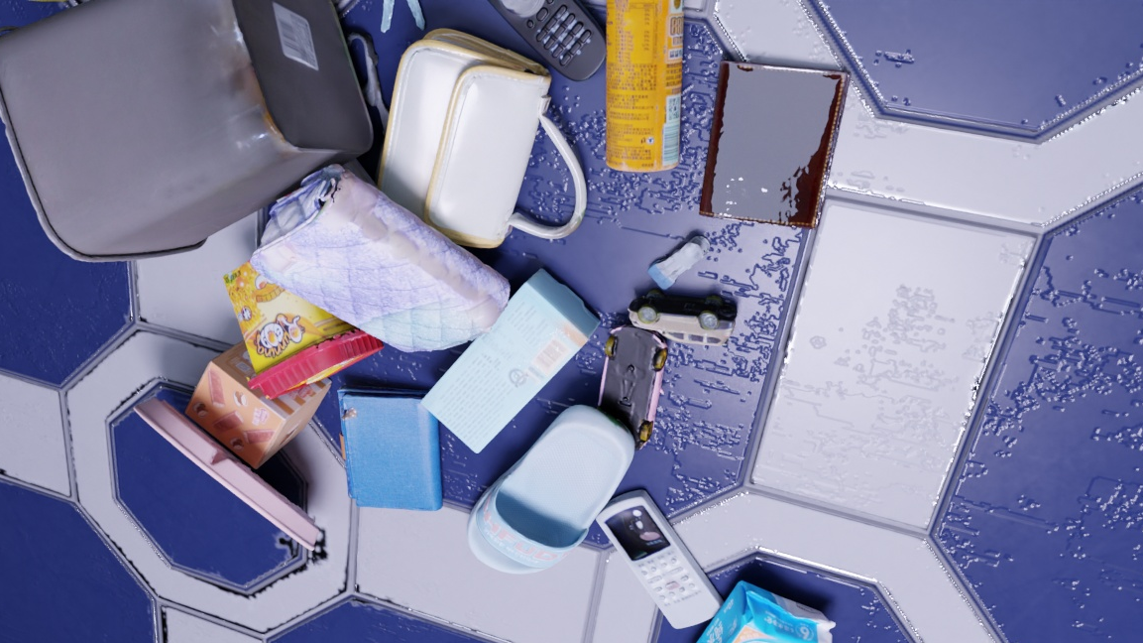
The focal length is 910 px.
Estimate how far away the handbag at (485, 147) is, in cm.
76.0
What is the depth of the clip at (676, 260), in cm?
76.6
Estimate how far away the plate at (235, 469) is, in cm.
92.7
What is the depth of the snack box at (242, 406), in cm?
92.2
